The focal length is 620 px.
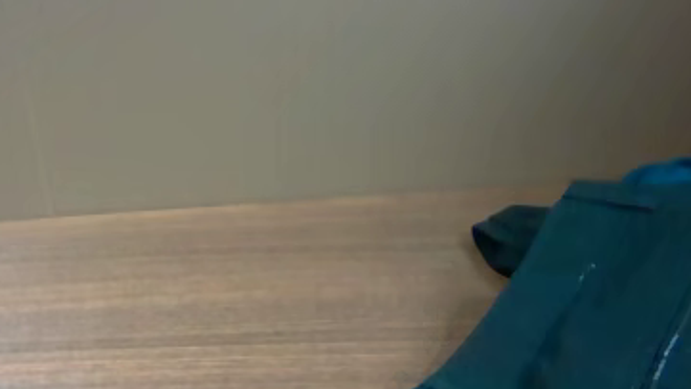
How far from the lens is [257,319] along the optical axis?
0.444 m

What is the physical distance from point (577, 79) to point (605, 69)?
0.026m

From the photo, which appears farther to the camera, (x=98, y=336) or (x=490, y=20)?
(x=490, y=20)

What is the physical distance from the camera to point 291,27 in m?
0.558

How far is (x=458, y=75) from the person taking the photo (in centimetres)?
60.3

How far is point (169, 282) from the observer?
48.9cm

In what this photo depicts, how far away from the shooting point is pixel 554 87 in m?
0.622

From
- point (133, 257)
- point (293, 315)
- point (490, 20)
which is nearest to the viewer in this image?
point (293, 315)

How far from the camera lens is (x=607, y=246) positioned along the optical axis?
0.366 metres

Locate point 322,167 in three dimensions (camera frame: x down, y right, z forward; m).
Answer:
(-0.026, -0.025, 0.623)

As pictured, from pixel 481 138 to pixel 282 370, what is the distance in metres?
0.339

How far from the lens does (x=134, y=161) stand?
0.592 metres

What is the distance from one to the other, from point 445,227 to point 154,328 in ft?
0.901

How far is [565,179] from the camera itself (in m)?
0.668

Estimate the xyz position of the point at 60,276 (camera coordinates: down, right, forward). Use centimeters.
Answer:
(7.0, -24.2, 49.5)

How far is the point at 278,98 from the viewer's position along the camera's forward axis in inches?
23.04

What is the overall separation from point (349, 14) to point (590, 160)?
0.284 m

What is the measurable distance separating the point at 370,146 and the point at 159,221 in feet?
0.717

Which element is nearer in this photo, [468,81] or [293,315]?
[293,315]

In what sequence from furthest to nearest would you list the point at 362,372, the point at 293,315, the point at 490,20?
the point at 490,20
the point at 293,315
the point at 362,372

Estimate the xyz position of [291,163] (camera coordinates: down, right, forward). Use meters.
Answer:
(-0.030, -0.055, 0.618)

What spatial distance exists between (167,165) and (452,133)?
279 mm

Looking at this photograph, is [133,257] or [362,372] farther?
[133,257]
